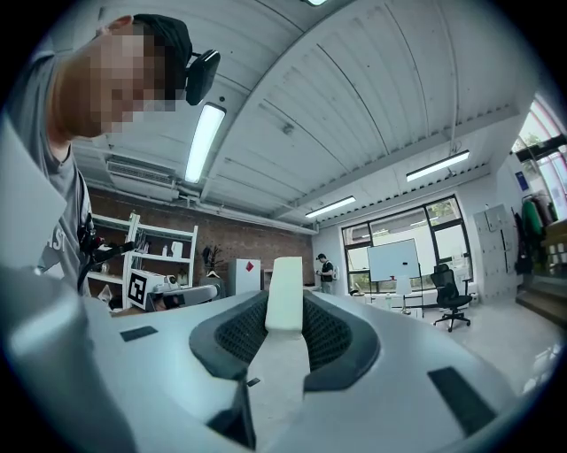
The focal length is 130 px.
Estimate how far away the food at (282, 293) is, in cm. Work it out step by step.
Actual size: about 2.4 cm
Edges: (269, 293), (303, 295)
Size in the image = sqrt((303 - 269)^2 + (295 - 293)^2) = 34 px
Distance = focal length * actual size / size in the image = 130 * 2.4 / 34 = 9.2 cm
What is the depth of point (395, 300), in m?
1.28
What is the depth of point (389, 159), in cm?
167.8
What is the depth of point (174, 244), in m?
1.82
